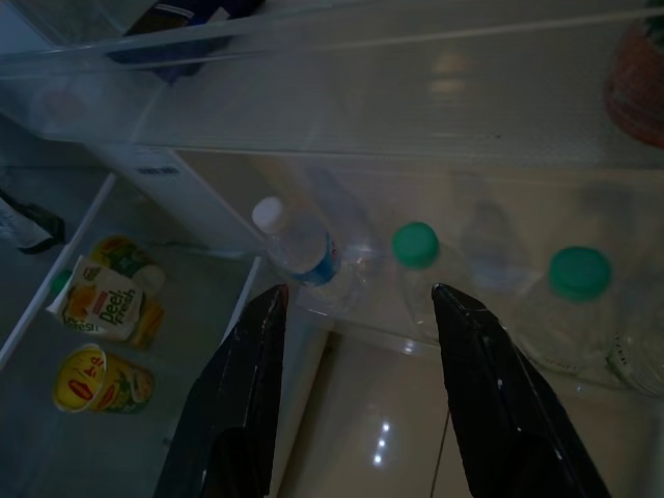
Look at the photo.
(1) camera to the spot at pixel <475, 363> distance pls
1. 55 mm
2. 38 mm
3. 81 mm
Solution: 3. 81 mm
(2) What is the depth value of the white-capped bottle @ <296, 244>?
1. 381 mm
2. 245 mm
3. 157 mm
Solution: 1. 381 mm
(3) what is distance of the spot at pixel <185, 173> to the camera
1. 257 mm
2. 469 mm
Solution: 2. 469 mm
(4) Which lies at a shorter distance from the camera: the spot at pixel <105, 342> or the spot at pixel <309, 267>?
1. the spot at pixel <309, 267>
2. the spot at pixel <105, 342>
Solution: 1. the spot at pixel <309, 267>
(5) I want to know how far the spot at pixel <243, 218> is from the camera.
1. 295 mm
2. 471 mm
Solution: 2. 471 mm
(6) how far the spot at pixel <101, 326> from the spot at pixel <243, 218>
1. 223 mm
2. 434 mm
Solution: 1. 223 mm
